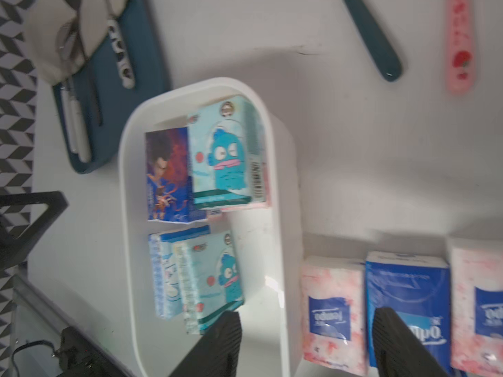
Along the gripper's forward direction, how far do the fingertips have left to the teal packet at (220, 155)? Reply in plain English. 0.098 m ahead.
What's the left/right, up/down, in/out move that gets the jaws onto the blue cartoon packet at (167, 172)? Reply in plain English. Go 0.104 m to the left, 0.008 m up and 0.115 m forward.
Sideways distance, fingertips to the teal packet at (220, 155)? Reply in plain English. Roughly 0.052 m to the left.
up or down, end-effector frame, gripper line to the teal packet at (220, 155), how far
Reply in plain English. Offset is 0.029 m up.
